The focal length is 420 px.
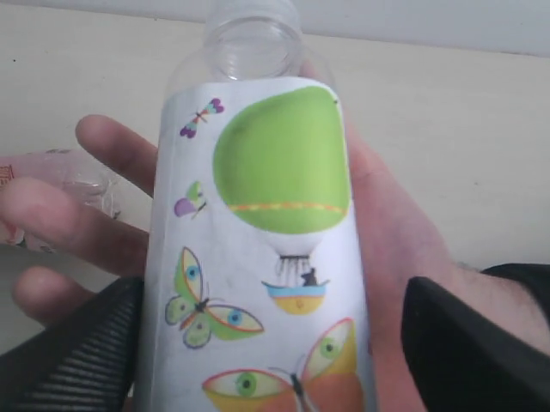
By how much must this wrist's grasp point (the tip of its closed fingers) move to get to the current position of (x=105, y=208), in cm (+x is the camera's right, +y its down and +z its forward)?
(-10.7, -2.2, 14.8)

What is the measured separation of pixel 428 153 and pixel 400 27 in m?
0.125

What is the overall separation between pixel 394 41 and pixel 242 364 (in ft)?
1.255

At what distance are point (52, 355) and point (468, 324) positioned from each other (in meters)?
0.082

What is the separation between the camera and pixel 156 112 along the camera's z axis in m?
0.350

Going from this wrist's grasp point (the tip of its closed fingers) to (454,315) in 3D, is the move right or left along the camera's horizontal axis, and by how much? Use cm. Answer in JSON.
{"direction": "right", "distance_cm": 3.8}

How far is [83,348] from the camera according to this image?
85 mm

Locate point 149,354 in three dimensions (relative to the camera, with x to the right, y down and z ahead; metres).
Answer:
(-0.027, 0.036, 0.094)

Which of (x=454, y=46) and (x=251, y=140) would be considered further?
(x=454, y=46)

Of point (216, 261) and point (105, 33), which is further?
point (105, 33)

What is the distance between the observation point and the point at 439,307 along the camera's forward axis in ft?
0.323

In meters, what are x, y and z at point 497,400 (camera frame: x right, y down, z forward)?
(0.040, 0.038, 0.076)

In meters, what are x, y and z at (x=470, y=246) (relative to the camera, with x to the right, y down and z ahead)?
(0.146, 0.042, 0.315)

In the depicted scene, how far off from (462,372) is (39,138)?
33.7 centimetres

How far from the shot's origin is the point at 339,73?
0.378 m

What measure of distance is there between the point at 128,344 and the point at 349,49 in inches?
13.64

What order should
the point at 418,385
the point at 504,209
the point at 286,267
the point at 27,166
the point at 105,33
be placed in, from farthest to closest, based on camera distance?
1. the point at 105,33
2. the point at 504,209
3. the point at 27,166
4. the point at 418,385
5. the point at 286,267

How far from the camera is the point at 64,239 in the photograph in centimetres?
13.0

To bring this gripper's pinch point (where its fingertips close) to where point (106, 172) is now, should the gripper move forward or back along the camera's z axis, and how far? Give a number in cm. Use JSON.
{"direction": "forward", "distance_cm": 14.8}

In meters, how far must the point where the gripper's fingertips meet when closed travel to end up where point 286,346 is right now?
0.034

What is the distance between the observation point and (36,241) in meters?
0.253

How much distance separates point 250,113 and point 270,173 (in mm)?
16

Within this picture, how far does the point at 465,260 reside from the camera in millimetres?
310

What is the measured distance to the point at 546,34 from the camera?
1.256 feet

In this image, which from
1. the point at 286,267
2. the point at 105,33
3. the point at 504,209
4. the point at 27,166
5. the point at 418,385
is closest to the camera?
the point at 286,267

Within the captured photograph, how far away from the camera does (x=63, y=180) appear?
0.251 metres

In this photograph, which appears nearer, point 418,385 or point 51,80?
point 418,385
